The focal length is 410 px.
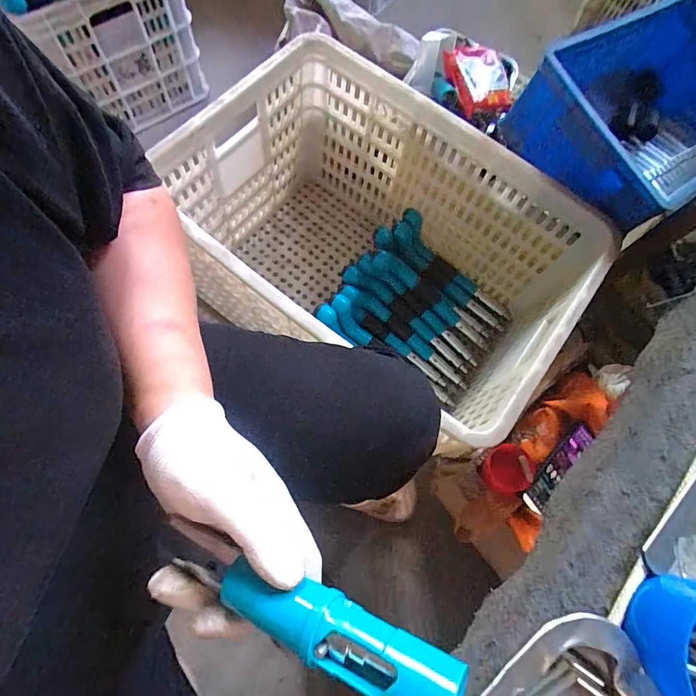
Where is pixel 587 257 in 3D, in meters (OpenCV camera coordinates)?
(0.397, -0.149, 0.681)

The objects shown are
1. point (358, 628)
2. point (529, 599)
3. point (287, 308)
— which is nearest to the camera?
point (358, 628)

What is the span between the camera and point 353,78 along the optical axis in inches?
28.06

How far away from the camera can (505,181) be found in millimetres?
681

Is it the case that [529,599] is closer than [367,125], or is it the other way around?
[529,599]

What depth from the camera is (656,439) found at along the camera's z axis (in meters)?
0.267

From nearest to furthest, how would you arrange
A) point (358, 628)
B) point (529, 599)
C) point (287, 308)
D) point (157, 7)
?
1. point (358, 628)
2. point (529, 599)
3. point (287, 308)
4. point (157, 7)

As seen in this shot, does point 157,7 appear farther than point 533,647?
Yes

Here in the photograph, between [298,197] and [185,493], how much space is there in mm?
914

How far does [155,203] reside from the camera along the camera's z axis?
0.296m

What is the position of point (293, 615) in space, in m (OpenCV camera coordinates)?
(-0.025, 0.124, 0.191)

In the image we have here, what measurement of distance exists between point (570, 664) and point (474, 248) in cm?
72.7

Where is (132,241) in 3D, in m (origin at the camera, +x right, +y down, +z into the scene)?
(-0.143, -0.071, 0.273)

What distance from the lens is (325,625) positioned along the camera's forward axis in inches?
7.37

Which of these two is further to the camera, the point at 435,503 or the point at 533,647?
the point at 435,503

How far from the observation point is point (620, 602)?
0.231 metres

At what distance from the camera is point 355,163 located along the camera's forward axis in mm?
874

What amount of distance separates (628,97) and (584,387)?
1.787ft

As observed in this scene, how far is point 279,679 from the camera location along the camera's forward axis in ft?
2.290

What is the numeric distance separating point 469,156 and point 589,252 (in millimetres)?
252

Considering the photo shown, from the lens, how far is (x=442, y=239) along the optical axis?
844mm

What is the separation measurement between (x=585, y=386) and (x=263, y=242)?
710mm

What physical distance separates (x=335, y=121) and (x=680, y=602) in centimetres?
85.6
